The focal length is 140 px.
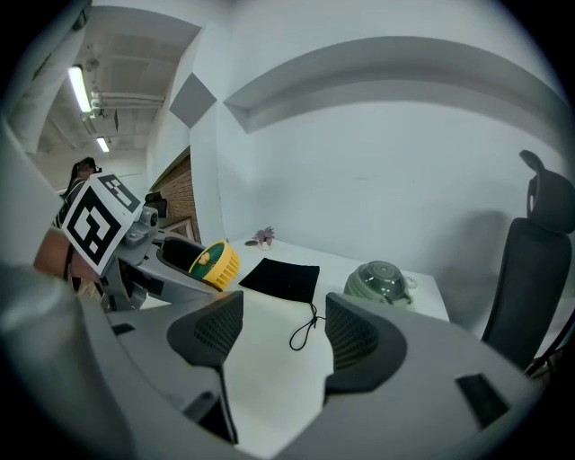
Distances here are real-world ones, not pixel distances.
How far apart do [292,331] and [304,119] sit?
0.688 meters

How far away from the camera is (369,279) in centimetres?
14.0

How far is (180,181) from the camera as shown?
1455mm

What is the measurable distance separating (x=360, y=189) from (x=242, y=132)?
2.152 ft

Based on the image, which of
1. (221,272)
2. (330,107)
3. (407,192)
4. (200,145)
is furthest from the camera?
(200,145)

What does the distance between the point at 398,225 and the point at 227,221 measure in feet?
2.410

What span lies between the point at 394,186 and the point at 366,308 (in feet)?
1.553

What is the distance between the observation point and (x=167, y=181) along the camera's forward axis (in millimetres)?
1857

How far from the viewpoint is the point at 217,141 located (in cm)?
53.7

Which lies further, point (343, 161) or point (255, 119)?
point (255, 119)

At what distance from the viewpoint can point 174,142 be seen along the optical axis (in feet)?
3.466

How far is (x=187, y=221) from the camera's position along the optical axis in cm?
137.8

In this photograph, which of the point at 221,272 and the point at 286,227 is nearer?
the point at 221,272

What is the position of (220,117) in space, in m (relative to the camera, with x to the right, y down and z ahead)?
(-0.327, -0.529, 0.513)

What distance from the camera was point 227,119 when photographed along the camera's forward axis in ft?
1.785

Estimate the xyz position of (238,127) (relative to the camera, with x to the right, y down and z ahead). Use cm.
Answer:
(-26.2, -52.5, 60.2)

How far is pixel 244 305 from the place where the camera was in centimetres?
27.7

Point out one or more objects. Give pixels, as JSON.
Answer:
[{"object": "fan", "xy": [213, 261]}]
